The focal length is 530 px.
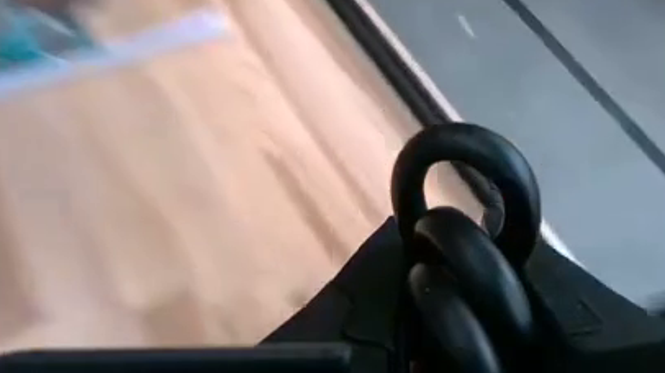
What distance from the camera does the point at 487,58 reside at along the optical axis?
1.740 meters

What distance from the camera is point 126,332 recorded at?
36.7 centimetres

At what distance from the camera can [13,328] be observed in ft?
1.173

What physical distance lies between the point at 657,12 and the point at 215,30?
7.401ft

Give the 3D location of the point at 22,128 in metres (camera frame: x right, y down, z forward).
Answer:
(-0.229, -0.044, 0.421)

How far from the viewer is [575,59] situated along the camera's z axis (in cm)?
182.6

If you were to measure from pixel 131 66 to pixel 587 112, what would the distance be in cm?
163.0

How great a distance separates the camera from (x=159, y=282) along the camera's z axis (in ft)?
1.263

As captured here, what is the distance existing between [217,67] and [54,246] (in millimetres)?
192

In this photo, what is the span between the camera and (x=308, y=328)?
6.4 centimetres

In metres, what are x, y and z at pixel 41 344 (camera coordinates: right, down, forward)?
(-0.176, 0.096, 0.356)

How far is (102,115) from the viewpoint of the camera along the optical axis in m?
0.437

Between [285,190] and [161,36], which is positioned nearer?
[285,190]

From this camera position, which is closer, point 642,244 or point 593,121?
point 642,244

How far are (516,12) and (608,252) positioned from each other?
3.121ft

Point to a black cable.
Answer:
(464, 202)

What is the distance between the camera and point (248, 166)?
1.441ft
